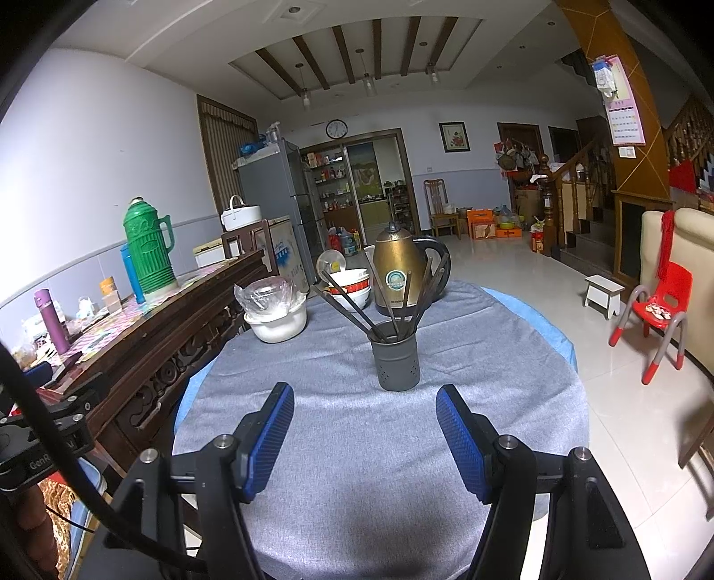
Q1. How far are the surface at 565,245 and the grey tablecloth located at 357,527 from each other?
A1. 338 centimeters.

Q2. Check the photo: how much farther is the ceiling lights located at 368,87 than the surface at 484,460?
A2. 228 centimeters.

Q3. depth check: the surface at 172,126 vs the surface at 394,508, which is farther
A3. The surface at 172,126.

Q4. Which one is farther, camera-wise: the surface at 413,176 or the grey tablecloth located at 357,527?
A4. The surface at 413,176.

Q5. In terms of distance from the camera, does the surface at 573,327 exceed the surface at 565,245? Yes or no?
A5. No.

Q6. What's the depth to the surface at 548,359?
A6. 40 centimeters.

